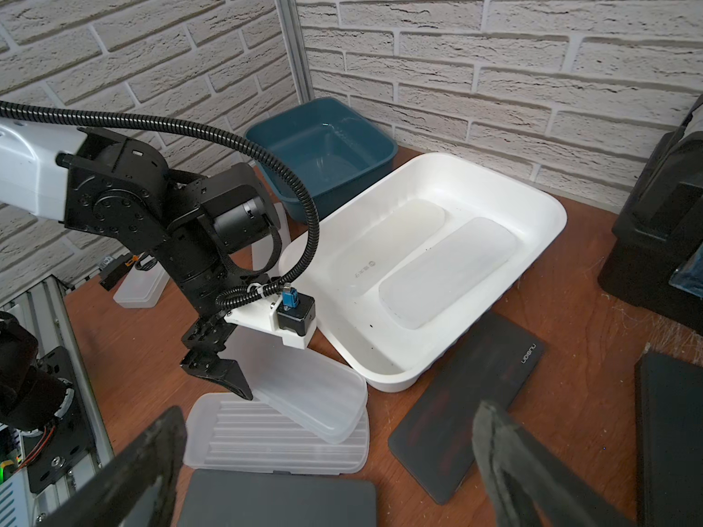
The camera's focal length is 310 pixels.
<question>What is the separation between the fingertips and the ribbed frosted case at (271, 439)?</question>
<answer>About 29.6 cm.</answer>
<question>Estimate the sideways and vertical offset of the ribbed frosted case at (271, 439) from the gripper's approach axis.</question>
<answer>Left by 7.0 cm, down by 24.3 cm.</answer>
